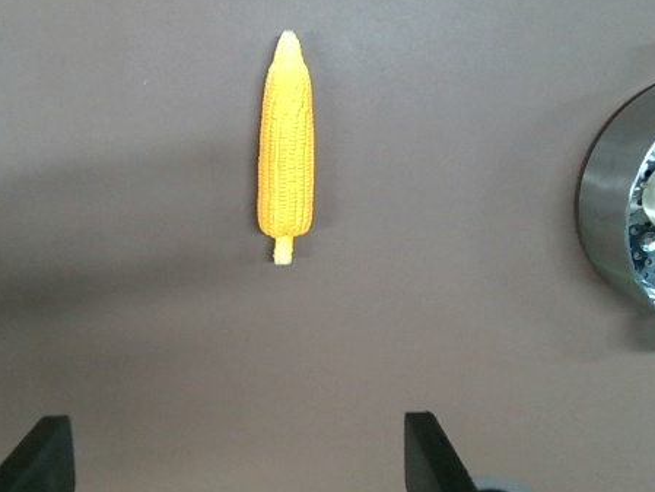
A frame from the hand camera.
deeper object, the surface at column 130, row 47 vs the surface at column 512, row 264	the surface at column 512, row 264
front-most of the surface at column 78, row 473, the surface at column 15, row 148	the surface at column 15, row 148
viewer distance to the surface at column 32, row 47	47cm
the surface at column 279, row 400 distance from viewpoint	60cm
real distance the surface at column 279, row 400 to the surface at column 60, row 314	24cm
